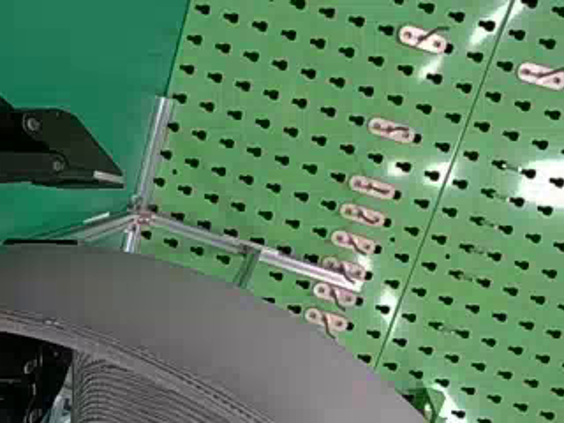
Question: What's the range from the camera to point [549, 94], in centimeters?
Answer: 62.3

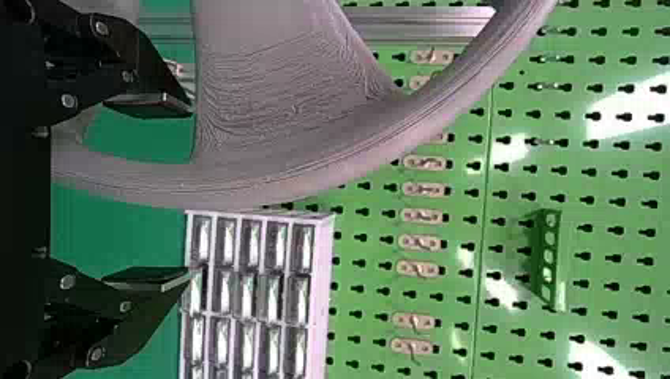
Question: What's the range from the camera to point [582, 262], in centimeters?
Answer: 59.5

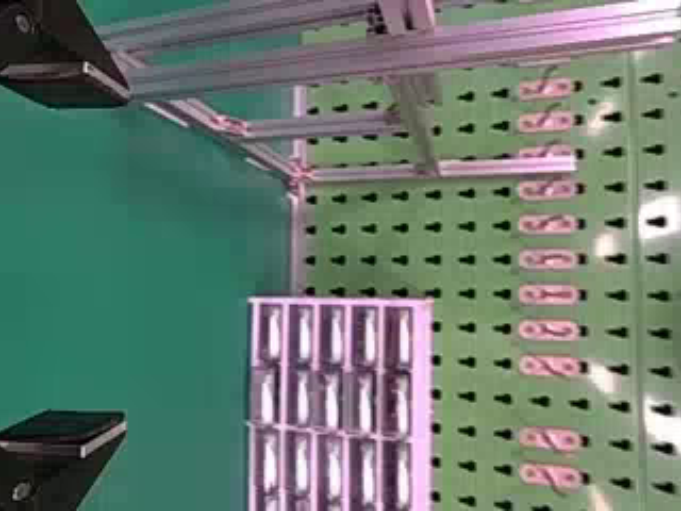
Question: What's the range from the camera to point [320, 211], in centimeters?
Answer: 74.7

